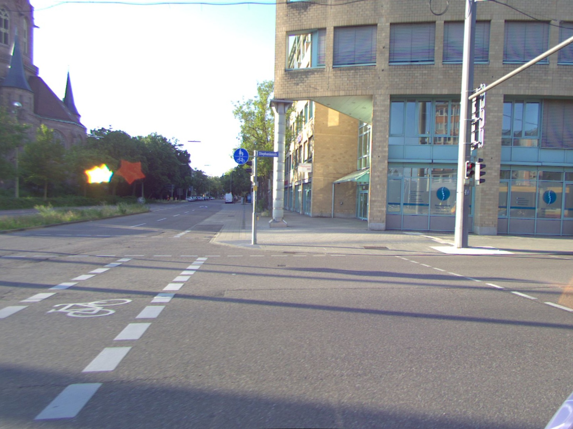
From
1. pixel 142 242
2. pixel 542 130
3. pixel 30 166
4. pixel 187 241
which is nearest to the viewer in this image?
pixel 142 242

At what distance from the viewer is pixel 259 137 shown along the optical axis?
29152mm

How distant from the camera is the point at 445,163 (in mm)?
18134

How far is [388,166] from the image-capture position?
59.4 ft

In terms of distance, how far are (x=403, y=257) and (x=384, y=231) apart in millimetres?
6654

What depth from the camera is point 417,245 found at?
1335cm

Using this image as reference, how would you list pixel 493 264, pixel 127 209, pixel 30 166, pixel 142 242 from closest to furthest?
pixel 493 264, pixel 142 242, pixel 127 209, pixel 30 166

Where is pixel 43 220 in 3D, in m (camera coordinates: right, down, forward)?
(-11.57, 0.26, 17.53)

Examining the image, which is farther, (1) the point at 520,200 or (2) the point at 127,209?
(2) the point at 127,209

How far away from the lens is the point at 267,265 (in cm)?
866

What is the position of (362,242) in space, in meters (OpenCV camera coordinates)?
(2.99, 1.05, 13.82)

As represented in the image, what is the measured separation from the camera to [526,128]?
57.6 ft

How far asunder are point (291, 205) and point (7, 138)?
31552 mm

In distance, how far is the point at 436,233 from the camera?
16.6 meters

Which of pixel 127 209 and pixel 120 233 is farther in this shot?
pixel 127 209

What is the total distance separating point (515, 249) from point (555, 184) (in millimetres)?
7702

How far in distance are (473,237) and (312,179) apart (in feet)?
53.6

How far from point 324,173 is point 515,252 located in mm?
18442

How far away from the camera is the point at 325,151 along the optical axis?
96.4 ft

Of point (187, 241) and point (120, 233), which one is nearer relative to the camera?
point (187, 241)

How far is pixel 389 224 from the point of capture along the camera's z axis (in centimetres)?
1880

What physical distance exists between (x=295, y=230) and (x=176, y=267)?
10.1m

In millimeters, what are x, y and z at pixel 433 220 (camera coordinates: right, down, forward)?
(7730, 313, 18369)
